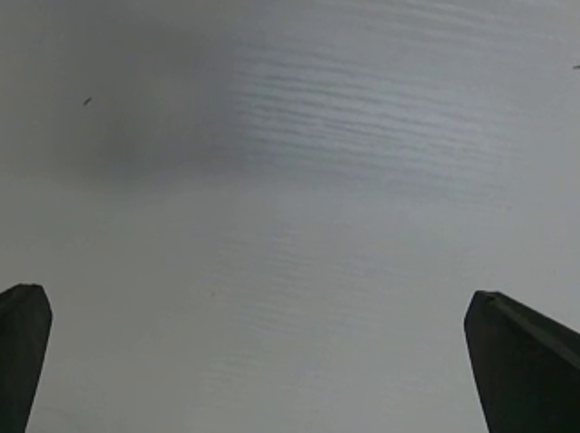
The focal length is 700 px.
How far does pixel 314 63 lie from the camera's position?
0.738ft

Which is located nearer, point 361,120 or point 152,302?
point 361,120

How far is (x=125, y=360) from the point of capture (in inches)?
11.79

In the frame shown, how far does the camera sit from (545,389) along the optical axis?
0.362 feet

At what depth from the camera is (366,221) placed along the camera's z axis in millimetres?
261

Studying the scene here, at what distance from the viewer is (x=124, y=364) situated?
0.30 m

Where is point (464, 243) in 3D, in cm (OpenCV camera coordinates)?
(6.6, 1.0, 26.7)

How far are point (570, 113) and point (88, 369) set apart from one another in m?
0.22

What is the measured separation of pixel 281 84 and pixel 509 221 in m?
0.10

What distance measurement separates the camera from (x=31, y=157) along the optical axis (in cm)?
24.2

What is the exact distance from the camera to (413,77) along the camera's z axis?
0.750 feet

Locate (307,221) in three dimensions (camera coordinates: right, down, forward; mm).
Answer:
(6, 2, 260)

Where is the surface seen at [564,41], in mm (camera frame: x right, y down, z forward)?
(87, -55, 223)

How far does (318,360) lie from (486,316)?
170mm

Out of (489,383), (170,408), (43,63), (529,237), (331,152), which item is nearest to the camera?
(489,383)

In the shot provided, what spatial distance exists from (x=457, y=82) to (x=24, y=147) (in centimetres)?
14.8

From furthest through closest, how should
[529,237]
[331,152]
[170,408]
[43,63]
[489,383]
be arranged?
[170,408] → [529,237] → [331,152] → [43,63] → [489,383]

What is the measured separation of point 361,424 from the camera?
12.76 inches

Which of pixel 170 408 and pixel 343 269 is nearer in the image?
pixel 343 269

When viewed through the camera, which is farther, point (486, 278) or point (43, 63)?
point (486, 278)

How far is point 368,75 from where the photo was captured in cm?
22.8

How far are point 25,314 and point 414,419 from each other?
0.23 metres

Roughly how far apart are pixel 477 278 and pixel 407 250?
32mm
